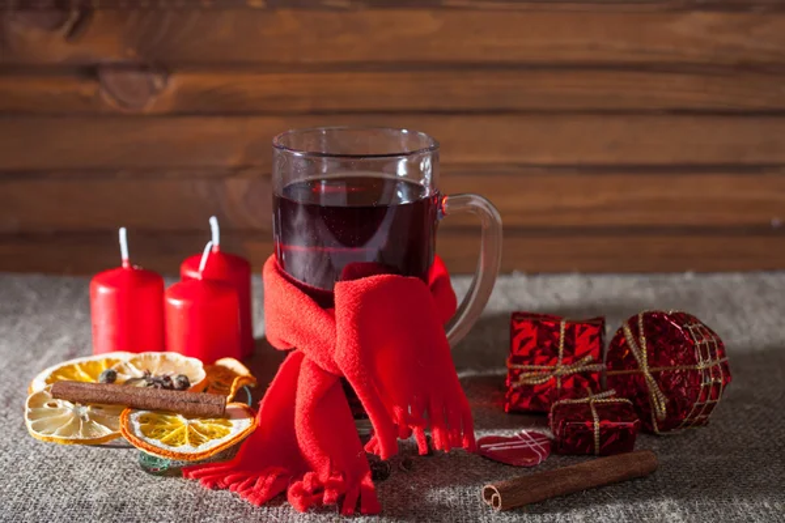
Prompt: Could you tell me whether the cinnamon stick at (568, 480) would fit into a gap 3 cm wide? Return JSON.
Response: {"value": true}

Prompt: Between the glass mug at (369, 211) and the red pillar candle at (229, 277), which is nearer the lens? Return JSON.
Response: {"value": "glass mug"}

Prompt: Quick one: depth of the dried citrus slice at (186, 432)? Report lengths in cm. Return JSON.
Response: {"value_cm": 69.3}

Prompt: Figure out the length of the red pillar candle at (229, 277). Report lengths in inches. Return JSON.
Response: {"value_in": 3.1}

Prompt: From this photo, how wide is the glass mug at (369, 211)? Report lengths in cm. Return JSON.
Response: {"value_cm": 11.5}

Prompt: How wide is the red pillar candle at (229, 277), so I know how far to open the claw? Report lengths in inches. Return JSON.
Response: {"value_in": 1.5}

